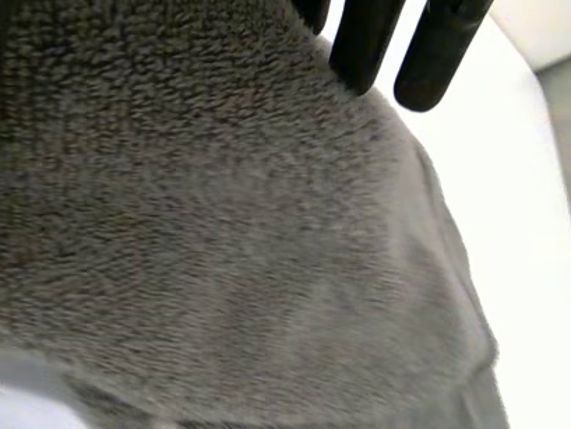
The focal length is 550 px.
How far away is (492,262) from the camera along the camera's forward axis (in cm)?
52.3

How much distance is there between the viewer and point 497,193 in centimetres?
58.4

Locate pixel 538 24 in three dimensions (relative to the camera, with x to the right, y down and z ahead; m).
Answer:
(0.342, -0.260, 0.781)

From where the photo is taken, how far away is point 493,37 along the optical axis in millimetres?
741

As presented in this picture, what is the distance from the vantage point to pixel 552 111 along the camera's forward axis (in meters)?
0.810

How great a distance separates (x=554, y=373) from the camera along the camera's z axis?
530mm

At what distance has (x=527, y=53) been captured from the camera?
0.818 meters

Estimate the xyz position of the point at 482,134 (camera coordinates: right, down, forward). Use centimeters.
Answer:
(20.6, -8.5, 60.7)

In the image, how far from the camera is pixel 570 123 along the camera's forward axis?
2.577ft

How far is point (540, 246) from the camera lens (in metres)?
0.611

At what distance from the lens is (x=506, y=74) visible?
2.384ft

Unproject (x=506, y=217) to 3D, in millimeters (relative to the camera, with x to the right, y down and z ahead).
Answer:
(218, 2, 579)
